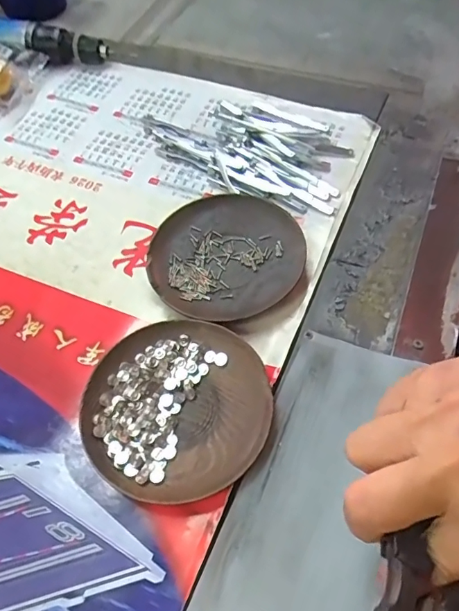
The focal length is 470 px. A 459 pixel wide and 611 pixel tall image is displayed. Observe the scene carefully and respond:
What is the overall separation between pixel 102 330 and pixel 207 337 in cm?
8.0

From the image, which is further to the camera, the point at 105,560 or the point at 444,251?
the point at 444,251

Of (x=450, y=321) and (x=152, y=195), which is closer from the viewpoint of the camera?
(x=450, y=321)

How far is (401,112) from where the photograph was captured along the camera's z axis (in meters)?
0.448

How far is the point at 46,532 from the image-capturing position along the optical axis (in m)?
0.269

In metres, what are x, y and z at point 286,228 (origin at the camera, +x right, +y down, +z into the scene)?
(0.044, -0.060, 0.360)

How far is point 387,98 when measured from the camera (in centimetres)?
47.0

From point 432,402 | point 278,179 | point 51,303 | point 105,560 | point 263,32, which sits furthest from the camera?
point 263,32

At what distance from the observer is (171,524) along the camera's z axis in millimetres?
265

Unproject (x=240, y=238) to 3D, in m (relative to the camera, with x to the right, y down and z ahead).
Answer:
(0.008, -0.053, 0.367)

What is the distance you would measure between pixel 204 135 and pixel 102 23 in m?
0.274

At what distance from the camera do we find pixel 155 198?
0.409 m

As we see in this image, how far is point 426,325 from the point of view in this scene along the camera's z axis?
320mm

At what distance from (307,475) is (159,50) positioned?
1.632 feet

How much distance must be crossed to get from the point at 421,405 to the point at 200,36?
1.719 ft

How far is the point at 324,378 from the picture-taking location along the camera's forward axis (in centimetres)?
29.9

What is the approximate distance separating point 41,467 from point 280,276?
0.666 feet

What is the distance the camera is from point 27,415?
0.306 m

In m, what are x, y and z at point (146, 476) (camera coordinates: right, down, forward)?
(-0.048, 0.099, 0.270)

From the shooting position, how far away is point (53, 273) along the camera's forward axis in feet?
1.211

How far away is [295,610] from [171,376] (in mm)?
146

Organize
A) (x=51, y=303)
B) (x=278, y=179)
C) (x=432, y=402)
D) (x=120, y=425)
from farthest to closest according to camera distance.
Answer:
(x=278, y=179) > (x=51, y=303) > (x=120, y=425) > (x=432, y=402)

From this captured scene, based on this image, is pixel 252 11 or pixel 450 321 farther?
pixel 252 11
